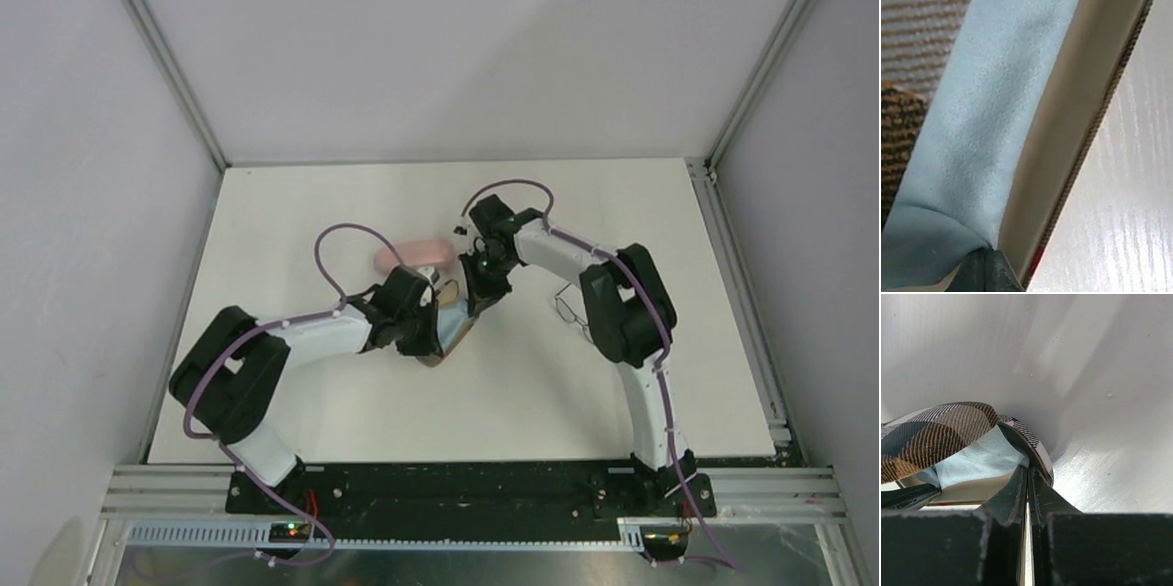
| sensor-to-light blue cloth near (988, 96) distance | 133 millimeters |
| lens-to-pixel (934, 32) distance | 77 millimeters |
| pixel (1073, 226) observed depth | 173 millimeters |
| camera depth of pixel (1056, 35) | 138 millimeters |
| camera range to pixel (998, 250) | 145 millimeters |
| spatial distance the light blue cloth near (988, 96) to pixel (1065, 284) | 86 millimeters |
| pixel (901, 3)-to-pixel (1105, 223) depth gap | 107 millimeters |
